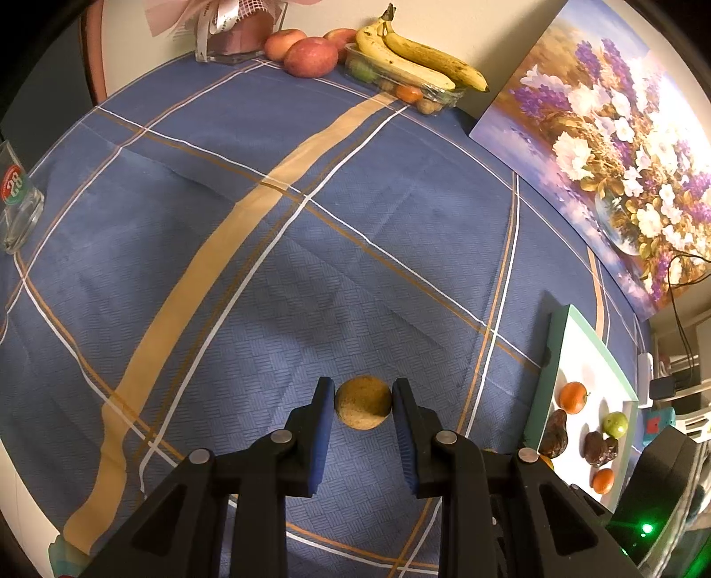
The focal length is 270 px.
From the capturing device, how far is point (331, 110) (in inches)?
10.02

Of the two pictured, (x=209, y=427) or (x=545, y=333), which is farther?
(x=545, y=333)

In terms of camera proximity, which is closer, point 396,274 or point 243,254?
point 243,254

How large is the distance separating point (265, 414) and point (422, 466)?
11.4 centimetres

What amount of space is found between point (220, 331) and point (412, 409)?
0.419 ft

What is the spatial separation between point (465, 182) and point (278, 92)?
0.836 ft

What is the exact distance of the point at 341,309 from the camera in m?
0.186

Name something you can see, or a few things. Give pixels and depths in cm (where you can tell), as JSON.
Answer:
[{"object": "clear glass", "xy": [17, 200]}, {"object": "pink ribboned gift box", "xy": [231, 31]}, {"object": "flower painting", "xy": [622, 147]}, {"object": "blue checked cloth", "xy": [276, 276], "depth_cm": 17.9}]

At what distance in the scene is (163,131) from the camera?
18.6cm

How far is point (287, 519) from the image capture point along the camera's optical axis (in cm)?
13.2

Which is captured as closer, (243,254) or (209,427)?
(209,427)

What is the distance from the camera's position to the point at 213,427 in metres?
0.139

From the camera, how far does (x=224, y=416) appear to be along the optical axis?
5.62 inches

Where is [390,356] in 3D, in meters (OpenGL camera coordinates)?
(0.022, -0.030, -0.186)

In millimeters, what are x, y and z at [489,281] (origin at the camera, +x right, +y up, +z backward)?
(123, 29, -236)

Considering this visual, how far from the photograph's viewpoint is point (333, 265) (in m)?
0.194

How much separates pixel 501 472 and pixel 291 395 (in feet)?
0.420

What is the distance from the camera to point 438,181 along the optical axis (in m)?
0.258
